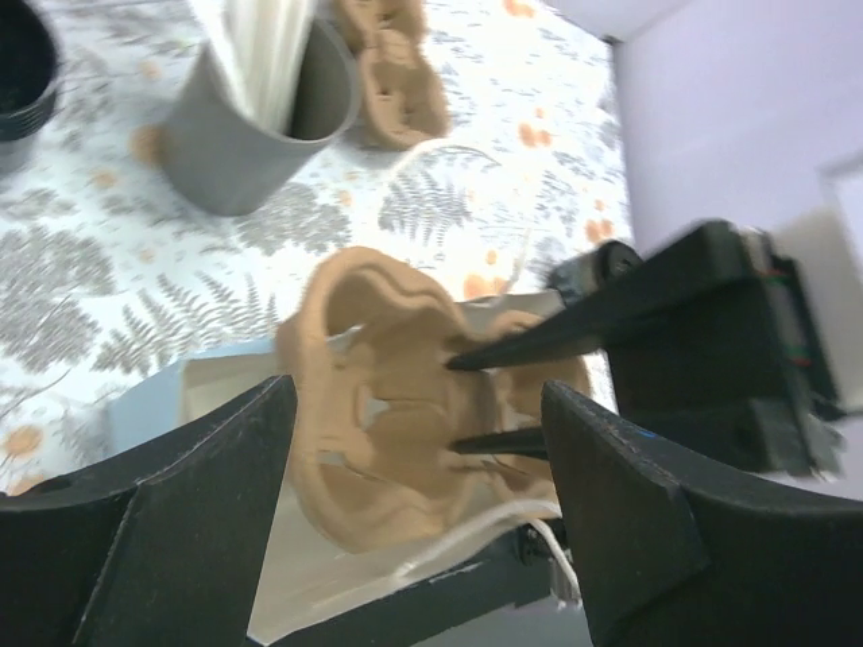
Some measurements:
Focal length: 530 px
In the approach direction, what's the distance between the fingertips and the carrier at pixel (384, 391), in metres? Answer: 0.050 m
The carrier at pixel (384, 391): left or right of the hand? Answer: left
